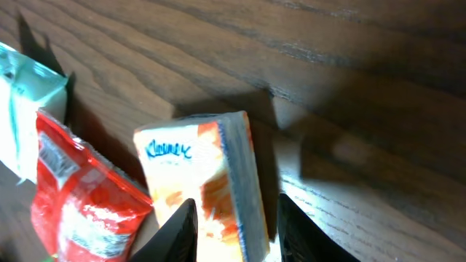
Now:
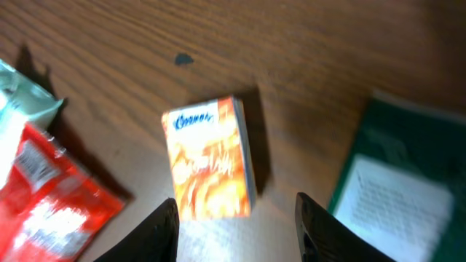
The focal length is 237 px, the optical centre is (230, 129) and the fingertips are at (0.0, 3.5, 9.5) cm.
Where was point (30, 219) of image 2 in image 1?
[63, 218]
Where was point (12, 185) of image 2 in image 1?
[40, 182]
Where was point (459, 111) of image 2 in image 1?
out of view
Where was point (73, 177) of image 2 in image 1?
[95, 170]
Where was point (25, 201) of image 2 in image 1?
[54, 199]
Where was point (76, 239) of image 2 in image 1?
[115, 240]
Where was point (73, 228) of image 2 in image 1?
[109, 227]
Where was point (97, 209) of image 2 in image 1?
[129, 205]
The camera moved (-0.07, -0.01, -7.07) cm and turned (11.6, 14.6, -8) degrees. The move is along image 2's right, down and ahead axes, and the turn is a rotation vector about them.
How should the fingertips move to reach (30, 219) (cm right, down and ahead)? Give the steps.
Match in image 1: (63, 218)
Lens distortion: small
Corrected for the turn = (63, 218) rotated by (-11.6, -14.6, 8) degrees = (-102, 275)
Shift in x = -102 − 30 = -132 px
Pixels from centre = -102 − 230 = -332 px
Depth = (focal length × move right − pixels from centre × move ahead) ÷ shift = (237 × (-0.07) − (-332) × (-7.07)) ÷ (-132) = (-16.59 − 2347.24) ÷ (-132) = -2363.83 ÷ (-132) = 17.9 cm
Right of the camera ≈ -15.3 cm
Down from the camera ≈ 6.9 cm
From the fingertips = (right, down, depth) − fingertips = (-15.3, 6.9, 17.9) − (0.0, 3.5, 9.5) = (-15.3, 3.4, 8.4) cm
If I closed now, would that point be between the fingertips? no
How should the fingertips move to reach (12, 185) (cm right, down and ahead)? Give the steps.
Match in image 1: (40, 182)
Lens distortion: small
Corrected for the turn = (40, 182) rotated by (-11.6, -14.6, 8) degrees = (-122, 218)
Shift in x = -122 − 12 = -134 px
Pixels from centre = -122 − 230 = -352 px
Depth = (focal length × move right − pixels from centre × move ahead) ÷ shift = (237 × (-0.07) − (-352) × (-7.07)) ÷ (-134) = (-16.59 − 2488.64) ÷ (-134) = -2505.23 ÷ (-134) = 18.7 cm
Right of the camera ≈ -17.4 cm
Down from the camera ≈ 4.4 cm
From the fingertips = (right, down, depth) − fingertips = (-17.4, 4.4, 18.7) − (0.0, 3.5, 9.5) = (-17.4, 0.9, 9.2) cm
If I closed now, would that point be between the fingertips? no
